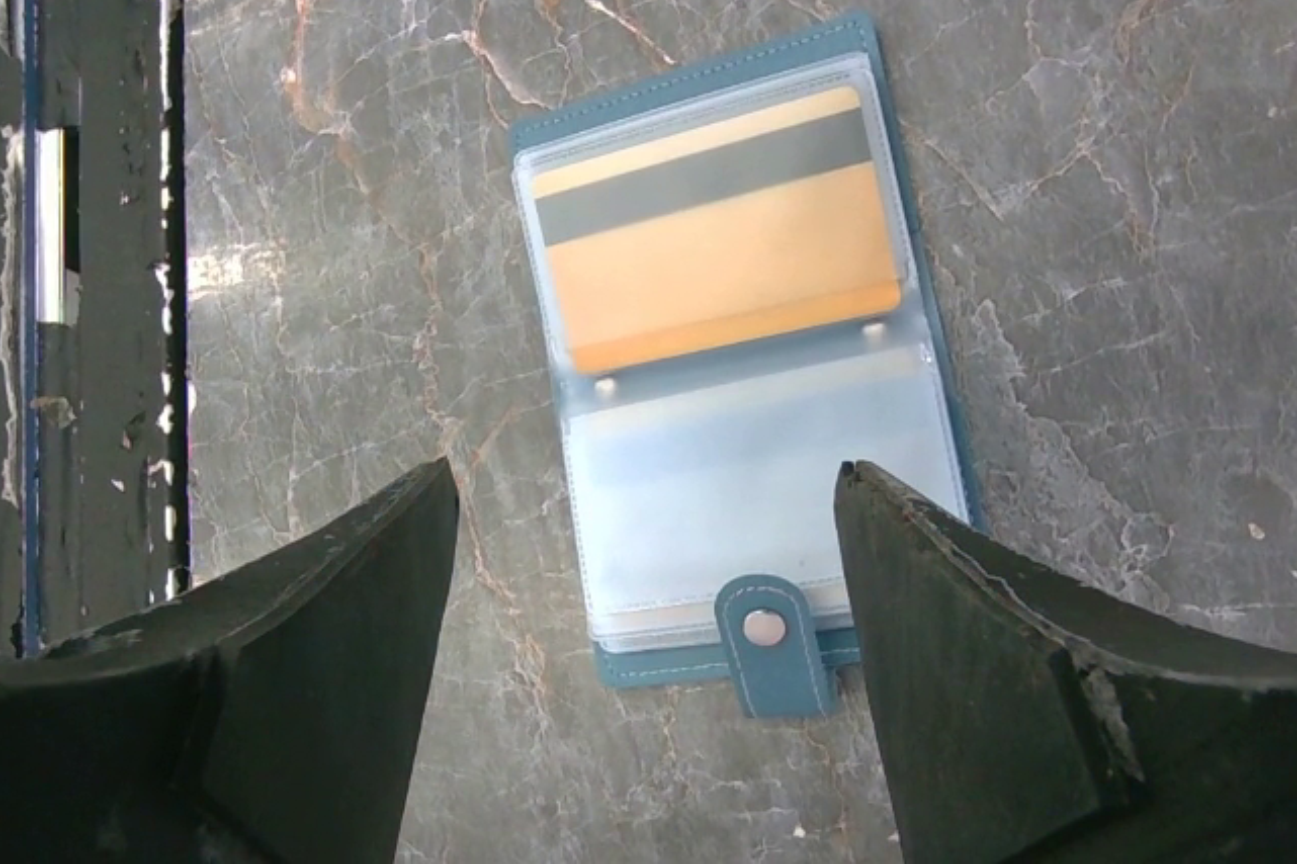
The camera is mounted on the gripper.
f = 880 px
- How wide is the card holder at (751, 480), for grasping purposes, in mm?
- It's about 99 mm across.
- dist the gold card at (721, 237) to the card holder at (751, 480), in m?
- I'd say 0.060 m.
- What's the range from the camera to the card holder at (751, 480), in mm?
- I'd estimate 213 mm.
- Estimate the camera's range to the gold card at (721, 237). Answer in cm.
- It's 21.6 cm away.
